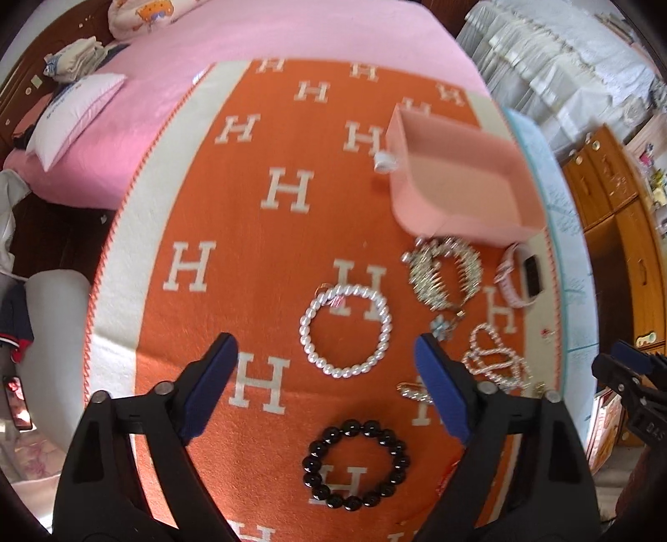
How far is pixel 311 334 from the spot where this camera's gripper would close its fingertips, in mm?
73

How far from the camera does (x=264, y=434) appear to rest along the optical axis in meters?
0.168

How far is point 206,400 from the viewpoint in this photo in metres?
0.077

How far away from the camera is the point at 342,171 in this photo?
25.2 centimetres

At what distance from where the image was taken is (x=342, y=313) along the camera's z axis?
0.206 meters

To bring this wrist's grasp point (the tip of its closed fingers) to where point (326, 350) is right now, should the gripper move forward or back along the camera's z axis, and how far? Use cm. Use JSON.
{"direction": "forward", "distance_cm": 6.5}

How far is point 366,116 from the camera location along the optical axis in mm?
285

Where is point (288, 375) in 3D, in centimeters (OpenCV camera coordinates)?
(-3.1, 8.8, 18.6)

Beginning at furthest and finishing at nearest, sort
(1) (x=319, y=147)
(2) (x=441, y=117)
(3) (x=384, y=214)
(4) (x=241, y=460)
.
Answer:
1. (2) (x=441, y=117)
2. (1) (x=319, y=147)
3. (3) (x=384, y=214)
4. (4) (x=241, y=460)

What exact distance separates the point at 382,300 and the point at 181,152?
0.277 metres

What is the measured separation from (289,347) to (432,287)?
0.133 m

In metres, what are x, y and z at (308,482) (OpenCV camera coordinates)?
(-0.015, 0.174, 0.147)

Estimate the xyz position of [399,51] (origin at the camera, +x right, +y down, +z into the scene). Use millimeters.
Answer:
(233, -686, 599)

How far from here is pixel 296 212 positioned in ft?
0.763

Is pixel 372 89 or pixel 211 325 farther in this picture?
pixel 372 89

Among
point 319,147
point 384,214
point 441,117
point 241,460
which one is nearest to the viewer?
point 241,460

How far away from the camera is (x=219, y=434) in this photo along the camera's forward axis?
163mm

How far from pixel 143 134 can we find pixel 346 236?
1.843 ft

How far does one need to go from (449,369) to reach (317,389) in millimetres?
129

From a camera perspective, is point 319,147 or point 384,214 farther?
point 319,147

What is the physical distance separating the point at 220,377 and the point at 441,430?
196mm

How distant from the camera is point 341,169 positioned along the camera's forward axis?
0.829ft

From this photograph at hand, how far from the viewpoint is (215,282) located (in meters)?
0.206

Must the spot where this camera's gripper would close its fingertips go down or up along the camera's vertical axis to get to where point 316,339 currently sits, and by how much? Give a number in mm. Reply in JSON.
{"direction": "down", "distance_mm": 26}

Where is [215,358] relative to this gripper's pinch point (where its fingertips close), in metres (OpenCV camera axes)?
(-0.044, 0.003, -0.041)

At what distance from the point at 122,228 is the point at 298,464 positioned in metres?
0.291

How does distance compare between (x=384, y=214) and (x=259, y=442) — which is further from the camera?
(x=384, y=214)
